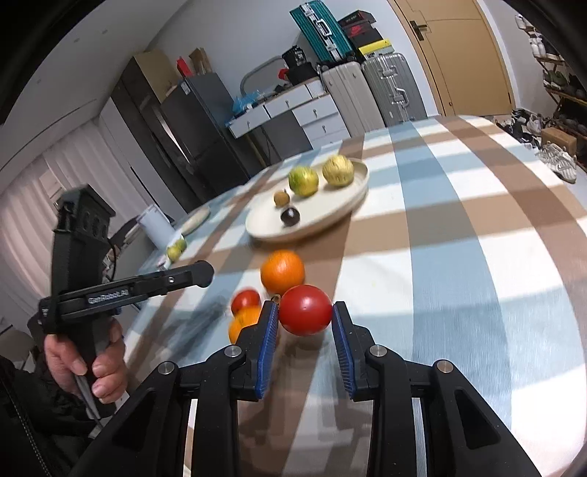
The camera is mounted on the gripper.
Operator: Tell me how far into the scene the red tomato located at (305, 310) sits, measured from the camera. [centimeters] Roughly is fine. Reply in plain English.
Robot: In camera coordinates, the red tomato located at (305, 310) has a depth of 12 centimeters.
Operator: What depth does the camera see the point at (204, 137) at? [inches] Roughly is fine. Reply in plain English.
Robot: From the viewpoint of this photo, the point at (204, 137) is 79 inches away.
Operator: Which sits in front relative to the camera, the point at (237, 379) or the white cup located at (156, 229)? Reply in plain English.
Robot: Of the white cup located at (156, 229) and the point at (237, 379), the one nearer the lens is the point at (237, 379).
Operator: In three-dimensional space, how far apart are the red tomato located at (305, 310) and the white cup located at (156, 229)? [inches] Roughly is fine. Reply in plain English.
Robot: The 3D distance between the red tomato located at (305, 310) and the white cup located at (156, 229) comes to 49 inches.
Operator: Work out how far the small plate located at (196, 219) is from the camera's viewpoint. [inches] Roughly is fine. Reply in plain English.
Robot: Looking through the camera, the small plate located at (196, 219) is about 39 inches away.
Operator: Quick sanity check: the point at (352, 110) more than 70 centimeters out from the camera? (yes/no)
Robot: Yes.
